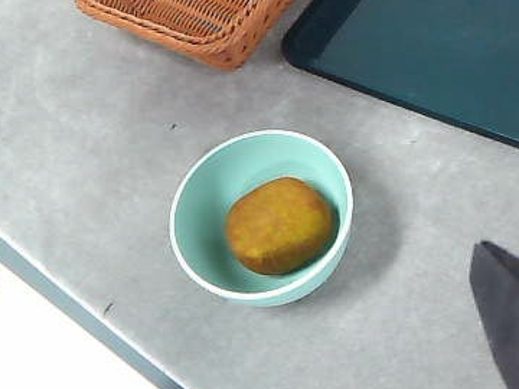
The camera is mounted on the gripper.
Query: Checking alignment with the bowl at (247, 160): does the arm go left or right?
A) right
B) left
Result: A
Query: how far ahead along the gripper direction is the bowl at (247, 160)
A) 14.6 cm
B) 30.8 cm
Result: B
